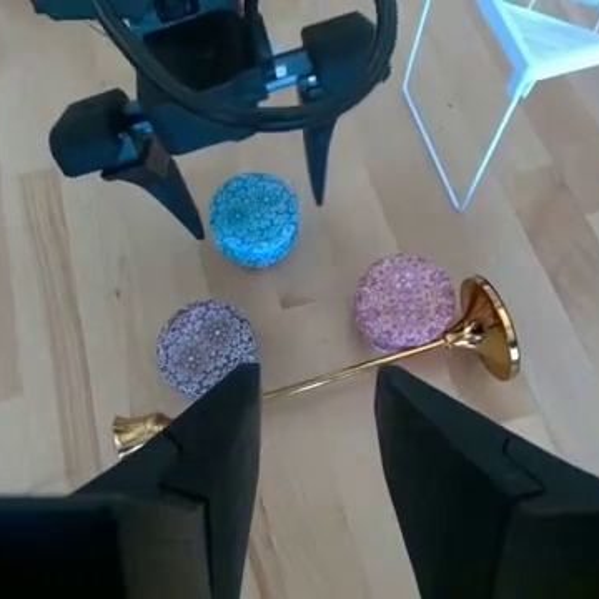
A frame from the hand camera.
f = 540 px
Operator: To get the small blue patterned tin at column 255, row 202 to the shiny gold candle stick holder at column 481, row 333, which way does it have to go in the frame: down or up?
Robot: Down
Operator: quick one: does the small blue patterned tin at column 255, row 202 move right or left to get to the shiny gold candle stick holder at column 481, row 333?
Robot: Right
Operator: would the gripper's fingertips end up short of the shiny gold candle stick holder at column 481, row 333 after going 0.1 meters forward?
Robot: Yes
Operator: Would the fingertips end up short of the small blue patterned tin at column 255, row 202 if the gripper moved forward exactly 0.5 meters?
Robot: No
